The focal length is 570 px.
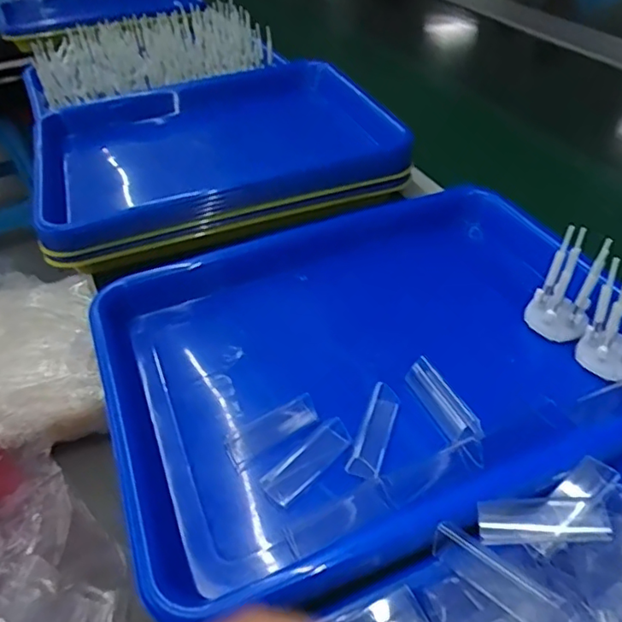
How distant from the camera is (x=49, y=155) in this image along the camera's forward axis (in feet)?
1.908

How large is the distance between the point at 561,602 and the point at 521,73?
1.621 meters

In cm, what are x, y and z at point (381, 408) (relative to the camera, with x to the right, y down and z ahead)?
(4.1, 5.7, 33.3)

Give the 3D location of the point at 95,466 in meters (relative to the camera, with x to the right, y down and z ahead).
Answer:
(-0.417, 0.301, 1.100)

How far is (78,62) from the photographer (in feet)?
2.631

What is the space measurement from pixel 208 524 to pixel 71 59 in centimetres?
73.0

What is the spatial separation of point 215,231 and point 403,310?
171 mm

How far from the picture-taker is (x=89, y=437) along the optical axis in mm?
1097

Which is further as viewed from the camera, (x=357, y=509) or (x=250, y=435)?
(x=250, y=435)

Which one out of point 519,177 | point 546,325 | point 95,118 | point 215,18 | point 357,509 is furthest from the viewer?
point 519,177

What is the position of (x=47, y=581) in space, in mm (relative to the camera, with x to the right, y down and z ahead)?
(-318, 326, 687)

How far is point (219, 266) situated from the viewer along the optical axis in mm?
419

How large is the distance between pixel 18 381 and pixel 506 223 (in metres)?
0.882

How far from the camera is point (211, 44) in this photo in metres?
0.818

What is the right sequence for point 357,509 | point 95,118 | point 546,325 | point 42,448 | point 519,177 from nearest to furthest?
point 357,509 < point 546,325 < point 95,118 < point 42,448 < point 519,177

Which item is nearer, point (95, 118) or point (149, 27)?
point (95, 118)

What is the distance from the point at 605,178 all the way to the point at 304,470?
4.515ft

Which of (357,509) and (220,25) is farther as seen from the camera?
(220,25)

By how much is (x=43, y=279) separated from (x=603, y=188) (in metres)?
1.291

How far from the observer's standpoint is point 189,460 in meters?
0.329

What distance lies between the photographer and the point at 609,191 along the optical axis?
1377mm

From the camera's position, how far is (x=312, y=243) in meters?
0.442

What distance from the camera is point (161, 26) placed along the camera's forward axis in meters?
0.824
